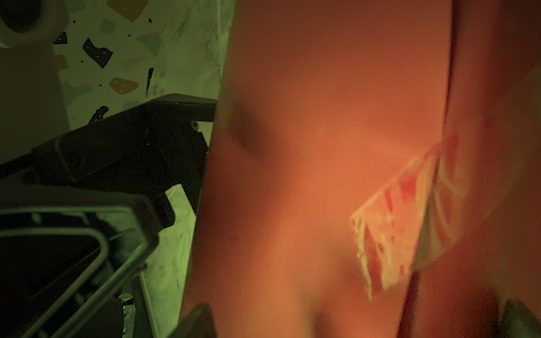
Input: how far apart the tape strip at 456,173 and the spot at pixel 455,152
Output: 0.004 metres.
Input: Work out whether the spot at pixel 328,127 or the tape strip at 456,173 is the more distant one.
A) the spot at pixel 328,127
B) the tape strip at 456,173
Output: A
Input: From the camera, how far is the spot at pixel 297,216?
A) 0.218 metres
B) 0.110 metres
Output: B
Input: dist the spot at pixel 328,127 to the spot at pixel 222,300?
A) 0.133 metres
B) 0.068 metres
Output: B
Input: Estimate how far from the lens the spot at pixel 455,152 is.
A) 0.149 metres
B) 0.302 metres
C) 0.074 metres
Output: C
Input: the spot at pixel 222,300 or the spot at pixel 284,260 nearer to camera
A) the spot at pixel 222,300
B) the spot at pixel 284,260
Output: B
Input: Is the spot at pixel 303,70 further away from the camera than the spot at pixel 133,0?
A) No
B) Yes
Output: A
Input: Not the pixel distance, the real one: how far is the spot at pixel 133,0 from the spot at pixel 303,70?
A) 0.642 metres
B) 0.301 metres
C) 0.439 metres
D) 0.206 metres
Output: A
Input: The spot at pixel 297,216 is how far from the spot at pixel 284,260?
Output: 0.012 metres.
